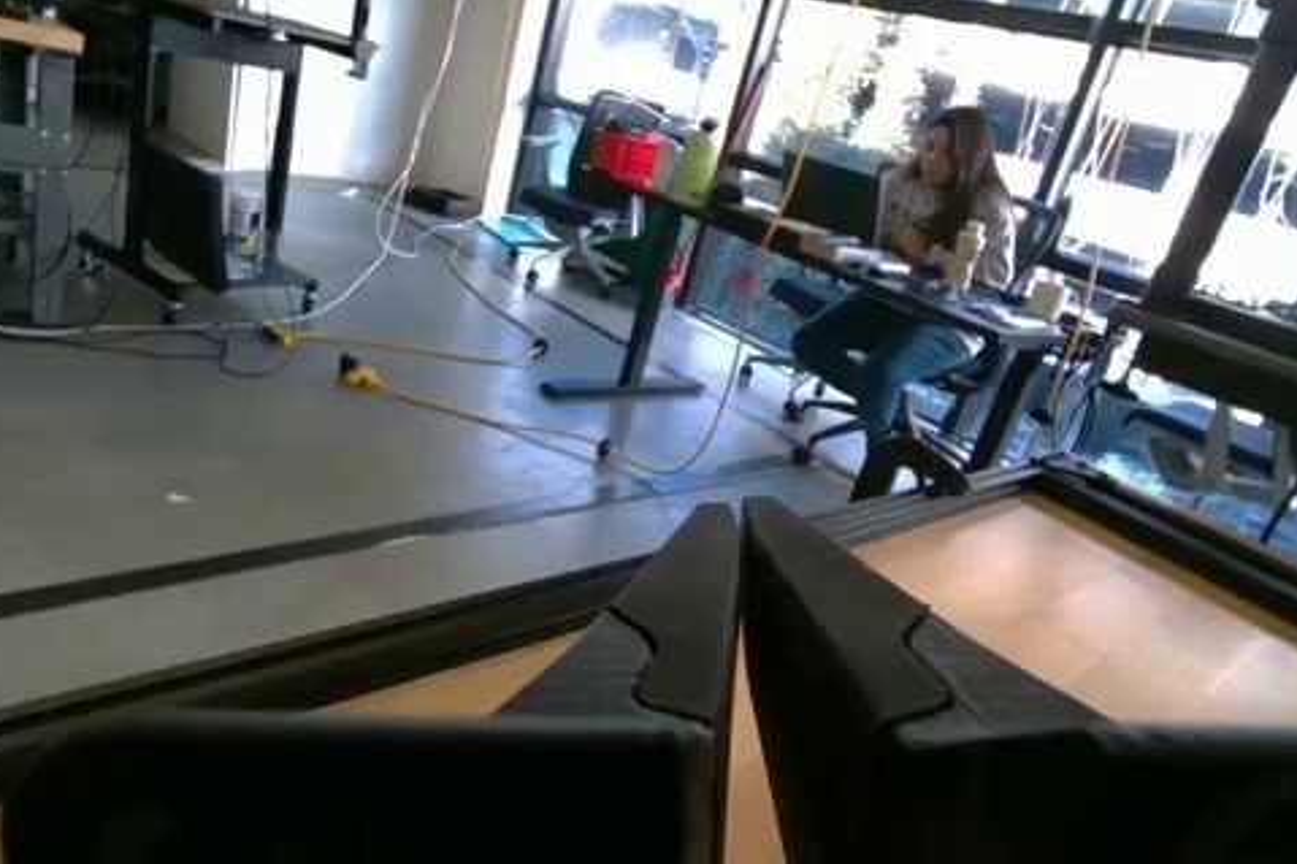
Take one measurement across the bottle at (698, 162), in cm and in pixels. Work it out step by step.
Real span ≈ 24.3 cm
Opposite edges: (688, 201), (710, 120)
Span in the image = √((710 - 688)² + (201 - 120)²) = 84 px
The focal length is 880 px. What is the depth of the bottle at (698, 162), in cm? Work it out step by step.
Depth = focal length · real span / span in the image = 880 · 24.3 / 84 = 254.6 cm
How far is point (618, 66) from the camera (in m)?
4.47
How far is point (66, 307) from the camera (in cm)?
268.2
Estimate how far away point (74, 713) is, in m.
0.29
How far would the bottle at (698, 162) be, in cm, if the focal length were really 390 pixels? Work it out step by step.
Depth = focal length · real span / span in the image = 390 · 24.3 / 84 = 112.8 cm
